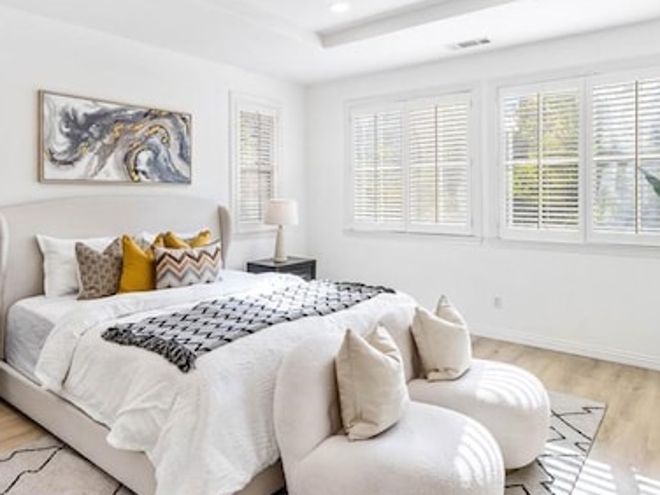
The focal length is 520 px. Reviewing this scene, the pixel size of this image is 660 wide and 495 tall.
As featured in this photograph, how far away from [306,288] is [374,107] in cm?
269

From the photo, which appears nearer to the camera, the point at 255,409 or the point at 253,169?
the point at 255,409

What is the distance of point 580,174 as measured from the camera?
14.2 ft

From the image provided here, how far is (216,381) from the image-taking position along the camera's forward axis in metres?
2.03

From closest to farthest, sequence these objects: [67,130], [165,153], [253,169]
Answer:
[67,130] → [165,153] → [253,169]

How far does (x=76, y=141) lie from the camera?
3.66 m

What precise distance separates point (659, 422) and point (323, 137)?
3.90 meters

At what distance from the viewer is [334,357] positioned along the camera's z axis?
7.18 ft

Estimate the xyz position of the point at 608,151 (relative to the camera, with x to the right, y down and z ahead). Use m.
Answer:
(2.13, -0.76, 4.20)

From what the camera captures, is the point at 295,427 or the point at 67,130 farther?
the point at 67,130

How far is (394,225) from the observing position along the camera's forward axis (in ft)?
17.7

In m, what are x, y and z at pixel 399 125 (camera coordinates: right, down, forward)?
(0.68, -1.25, 5.27)

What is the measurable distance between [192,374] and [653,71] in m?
3.92

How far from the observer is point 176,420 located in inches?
79.1

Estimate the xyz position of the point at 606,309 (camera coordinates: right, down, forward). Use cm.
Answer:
(214, 47, 434)

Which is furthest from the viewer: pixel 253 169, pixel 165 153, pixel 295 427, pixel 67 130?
pixel 253 169

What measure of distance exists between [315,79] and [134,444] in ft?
14.3

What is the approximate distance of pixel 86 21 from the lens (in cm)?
354

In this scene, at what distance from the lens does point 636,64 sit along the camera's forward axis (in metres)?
4.02

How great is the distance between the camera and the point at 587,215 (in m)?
4.34

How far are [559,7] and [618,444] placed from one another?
2.71 metres

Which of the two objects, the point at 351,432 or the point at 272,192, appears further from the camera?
the point at 272,192

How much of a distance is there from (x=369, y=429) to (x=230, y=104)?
3715 mm
